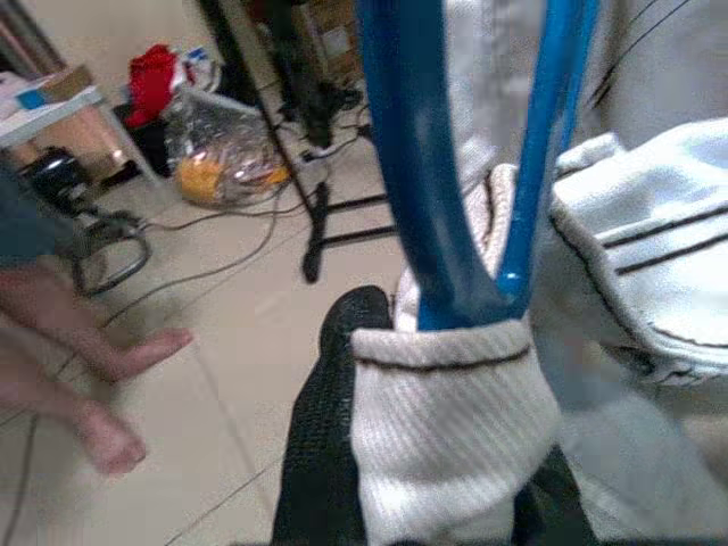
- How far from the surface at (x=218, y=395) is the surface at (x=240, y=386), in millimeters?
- About 49 millimeters
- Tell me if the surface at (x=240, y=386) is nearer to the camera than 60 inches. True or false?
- True
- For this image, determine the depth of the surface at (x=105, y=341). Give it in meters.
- About 1.04 meters
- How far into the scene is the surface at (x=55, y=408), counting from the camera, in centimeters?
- About 93 centimeters
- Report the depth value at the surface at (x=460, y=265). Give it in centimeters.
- About 6 centimeters
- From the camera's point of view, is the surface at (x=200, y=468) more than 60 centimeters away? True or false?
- True
